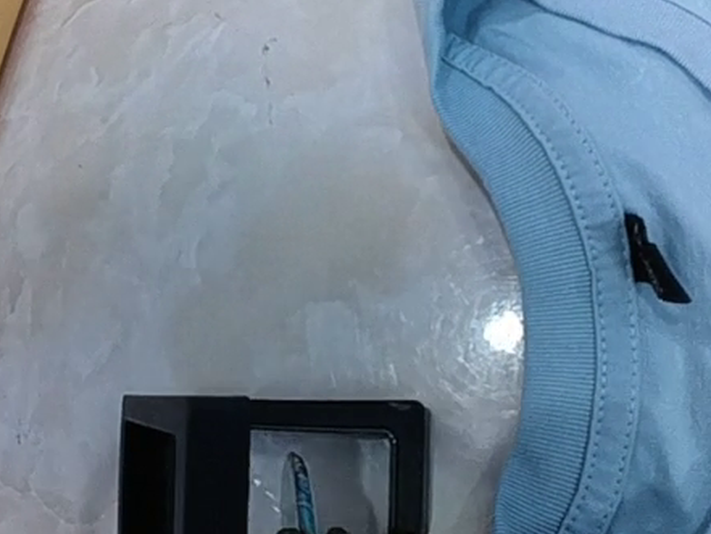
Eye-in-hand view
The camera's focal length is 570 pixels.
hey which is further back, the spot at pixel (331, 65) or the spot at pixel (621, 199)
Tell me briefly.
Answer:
It's the spot at pixel (331, 65).
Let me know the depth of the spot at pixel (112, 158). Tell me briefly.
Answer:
I'd estimate 17.9 cm.
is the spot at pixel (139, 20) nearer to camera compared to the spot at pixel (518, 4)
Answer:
Nope.
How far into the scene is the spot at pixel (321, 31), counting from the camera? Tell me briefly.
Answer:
Its depth is about 16.4 cm.
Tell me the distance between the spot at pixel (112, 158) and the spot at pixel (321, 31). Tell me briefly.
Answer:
Somewhere around 8.2 cm.
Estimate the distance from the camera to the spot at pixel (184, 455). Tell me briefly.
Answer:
9.8 cm, roughly.
